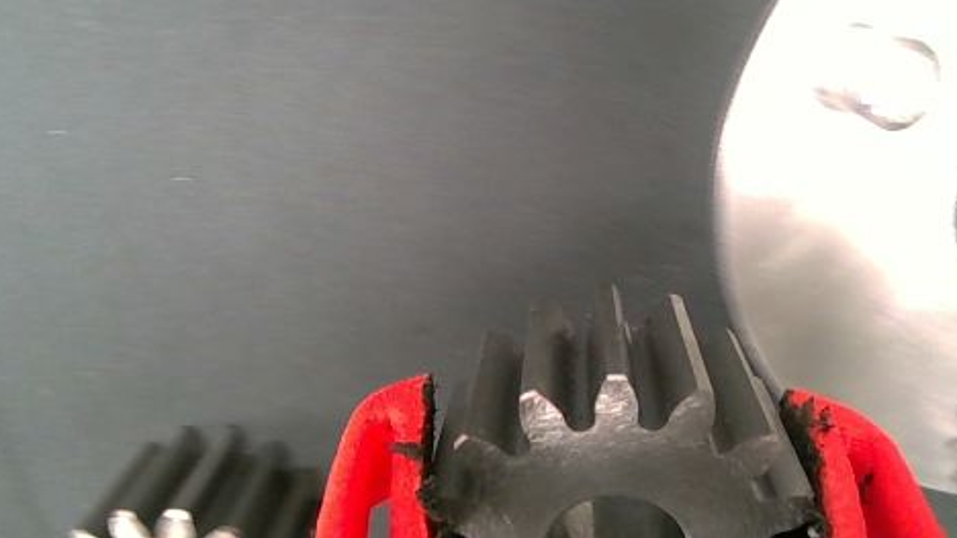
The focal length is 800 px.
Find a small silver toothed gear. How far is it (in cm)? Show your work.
Pixel: (620, 469)
Endpoints: (440, 496), (810, 496)
Size in the image = 810 − 440 = 370 px
Real size ≈ 3.6 cm
Depth = focal length × real size ÷ size in the image = 800 × 3.6 ÷ 370 = 7.8 cm
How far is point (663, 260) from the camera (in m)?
0.165
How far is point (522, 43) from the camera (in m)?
0.152
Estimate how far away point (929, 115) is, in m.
0.151
